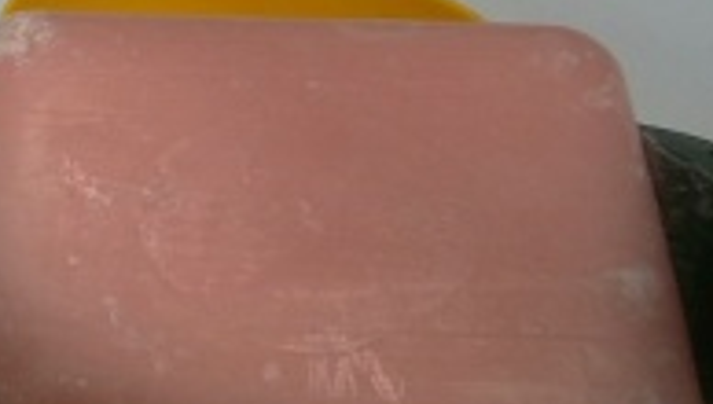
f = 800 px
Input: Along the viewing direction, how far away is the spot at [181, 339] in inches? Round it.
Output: Along the camera's viewing axis, the spot at [181, 339] is 3 inches out.
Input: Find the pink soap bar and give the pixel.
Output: [306, 266]
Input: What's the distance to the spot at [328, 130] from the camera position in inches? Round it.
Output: The z-distance from the camera to the spot at [328, 130] is 3 inches.
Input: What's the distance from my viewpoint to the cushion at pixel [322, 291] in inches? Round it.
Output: I can't find the cushion in this picture.
